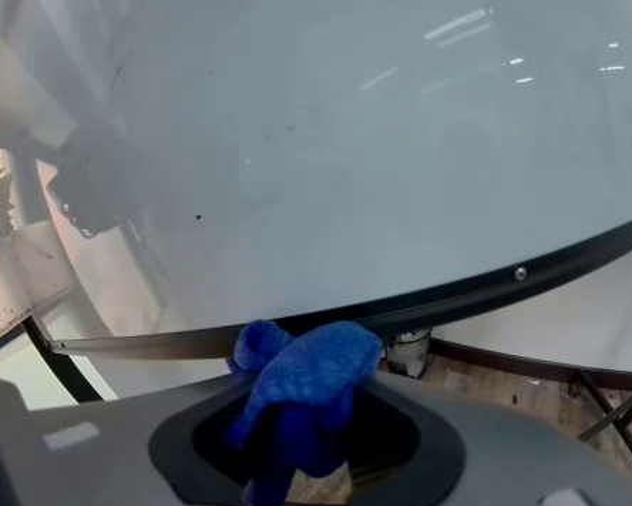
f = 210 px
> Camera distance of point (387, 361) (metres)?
Close to 0.913 metres.
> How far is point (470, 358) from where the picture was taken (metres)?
Close to 0.801 metres.
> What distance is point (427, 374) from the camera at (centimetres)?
Depth: 84.2 centimetres.
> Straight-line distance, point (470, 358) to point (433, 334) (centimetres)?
~20.8 centimetres
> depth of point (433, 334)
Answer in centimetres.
I'd estimate 91.3 centimetres.
